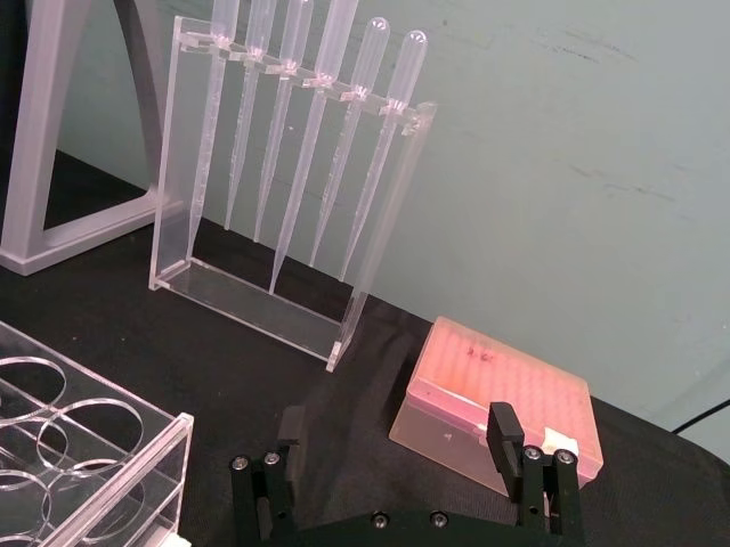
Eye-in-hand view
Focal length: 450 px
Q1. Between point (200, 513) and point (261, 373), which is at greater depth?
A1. Point (261, 373).

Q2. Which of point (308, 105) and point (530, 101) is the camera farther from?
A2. Point (308, 105).

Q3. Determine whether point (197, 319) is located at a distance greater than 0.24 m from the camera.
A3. Yes.

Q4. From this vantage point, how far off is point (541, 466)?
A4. 0.134 m.

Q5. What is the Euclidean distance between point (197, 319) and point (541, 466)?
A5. 0.260 m.

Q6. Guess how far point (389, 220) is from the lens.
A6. 0.292 m.

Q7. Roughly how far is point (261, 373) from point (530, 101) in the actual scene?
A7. 0.497 m.

